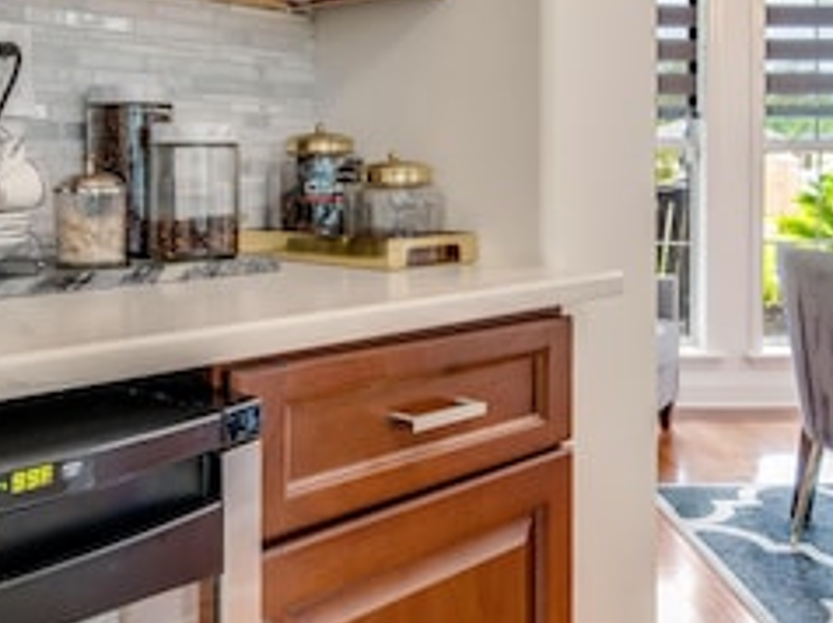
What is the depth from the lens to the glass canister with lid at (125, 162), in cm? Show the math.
Opposite edges: (161, 99), (133, 258)
Actual size across the line of sight ≈ 22.0 cm
Size in the image = √((161 - 133)² + (258 - 99)²) = 161 px
Focal length ≈ 1100 px
Depth = focal length · actual size / size in the image = 1100 · 22.0 / 161 = 150.3 cm
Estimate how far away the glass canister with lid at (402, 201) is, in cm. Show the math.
Opposite edges: (358, 204), (446, 204)
Actual size across the line of sight ≈ 12.7 cm
Size in the image = 446 - 358 = 88 px
Depth = focal length · actual size / size in the image = 1100 · 12.7 / 88 = 158.8 cm
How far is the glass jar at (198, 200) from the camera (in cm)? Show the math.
Opposite edges: (193, 123), (193, 261)
Actual size across the line of sight ≈ 18.5 cm
Size in the image = 261 - 123 = 138 px
Depth = focal length · actual size / size in the image = 1100 · 18.5 / 138 = 147.5 cm
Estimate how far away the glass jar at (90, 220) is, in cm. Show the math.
Opposite edges: (91, 172), (91, 268)
Actual size across the line of sight ≈ 12.0 cm
Size in the image = 268 - 172 = 96 px
Depth = focal length · actual size / size in the image = 1100 · 12.0 / 96 = 137.5 cm
